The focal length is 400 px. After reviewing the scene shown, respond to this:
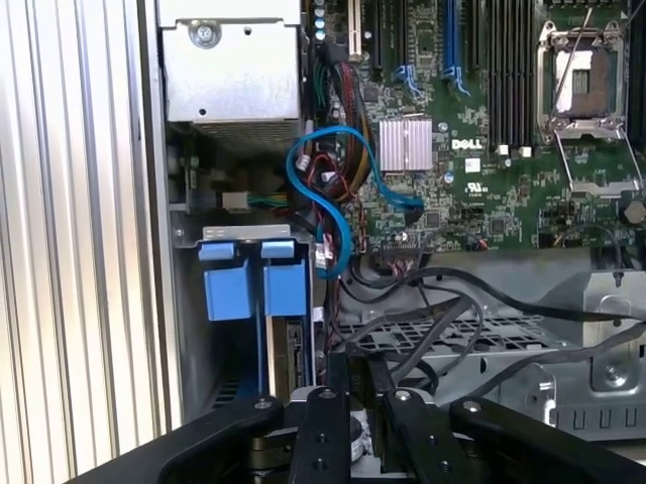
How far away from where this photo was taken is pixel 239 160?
0.32 meters

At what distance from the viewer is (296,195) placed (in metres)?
0.28

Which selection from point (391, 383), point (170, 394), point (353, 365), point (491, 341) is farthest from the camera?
point (491, 341)

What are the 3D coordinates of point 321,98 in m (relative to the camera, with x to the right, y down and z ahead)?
(-0.001, -0.113, 0.303)

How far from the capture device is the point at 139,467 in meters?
0.08

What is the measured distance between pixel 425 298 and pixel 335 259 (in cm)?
10.8

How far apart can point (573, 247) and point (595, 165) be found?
7.4 cm

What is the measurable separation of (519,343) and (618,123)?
0.709 ft

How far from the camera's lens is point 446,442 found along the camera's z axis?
0.272 ft

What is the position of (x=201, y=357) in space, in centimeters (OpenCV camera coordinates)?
(-7.6, 6.9, 24.9)

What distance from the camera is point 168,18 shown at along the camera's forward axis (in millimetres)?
181

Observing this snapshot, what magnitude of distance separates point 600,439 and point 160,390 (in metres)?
0.35

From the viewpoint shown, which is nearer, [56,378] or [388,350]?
[388,350]

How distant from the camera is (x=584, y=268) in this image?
36.9cm

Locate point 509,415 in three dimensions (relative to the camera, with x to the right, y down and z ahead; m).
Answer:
(0.046, 0.041, 0.097)

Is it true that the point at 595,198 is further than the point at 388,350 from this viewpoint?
Yes

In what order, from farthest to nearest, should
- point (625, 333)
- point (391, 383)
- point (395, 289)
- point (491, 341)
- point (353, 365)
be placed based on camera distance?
point (395, 289), point (491, 341), point (625, 333), point (353, 365), point (391, 383)

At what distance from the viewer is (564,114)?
340mm

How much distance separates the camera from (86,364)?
0.35m

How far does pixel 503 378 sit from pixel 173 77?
26.2 cm

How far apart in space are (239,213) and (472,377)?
0.638ft

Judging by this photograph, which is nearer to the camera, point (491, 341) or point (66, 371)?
point (491, 341)

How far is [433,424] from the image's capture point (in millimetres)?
91
